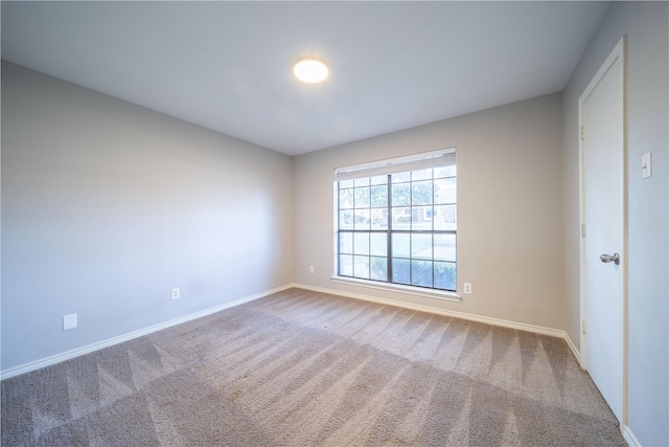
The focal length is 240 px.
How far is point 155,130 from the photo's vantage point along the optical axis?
2662 millimetres

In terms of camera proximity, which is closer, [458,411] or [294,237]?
[458,411]

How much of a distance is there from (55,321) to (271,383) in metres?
1.98

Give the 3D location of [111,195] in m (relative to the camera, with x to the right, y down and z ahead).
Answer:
(-2.21, -0.28, 2.34)

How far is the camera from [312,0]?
138cm

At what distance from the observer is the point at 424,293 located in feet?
10.1

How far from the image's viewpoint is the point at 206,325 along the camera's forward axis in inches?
108

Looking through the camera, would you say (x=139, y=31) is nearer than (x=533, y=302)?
Yes

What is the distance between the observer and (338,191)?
4020 millimetres

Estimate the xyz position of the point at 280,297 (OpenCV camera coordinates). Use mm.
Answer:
(-851, 1173, 3730)

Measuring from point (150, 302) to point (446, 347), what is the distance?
10.2ft

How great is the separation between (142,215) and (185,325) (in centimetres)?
134

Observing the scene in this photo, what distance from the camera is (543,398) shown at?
155 cm

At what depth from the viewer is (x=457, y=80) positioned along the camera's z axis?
7.01ft

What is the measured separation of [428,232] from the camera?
10.5ft

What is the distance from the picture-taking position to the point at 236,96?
2.39 meters

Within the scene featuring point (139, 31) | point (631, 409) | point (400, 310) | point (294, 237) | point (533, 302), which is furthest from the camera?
point (294, 237)

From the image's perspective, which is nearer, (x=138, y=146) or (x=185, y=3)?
(x=185, y=3)

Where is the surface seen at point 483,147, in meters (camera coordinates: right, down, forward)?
(1.71, -0.88, 2.71)

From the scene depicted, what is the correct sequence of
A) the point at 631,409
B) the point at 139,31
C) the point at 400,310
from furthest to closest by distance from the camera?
1. the point at 400,310
2. the point at 139,31
3. the point at 631,409

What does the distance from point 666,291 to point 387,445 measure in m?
1.44

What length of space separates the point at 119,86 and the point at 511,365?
13.8ft

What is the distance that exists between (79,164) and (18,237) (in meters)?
0.73
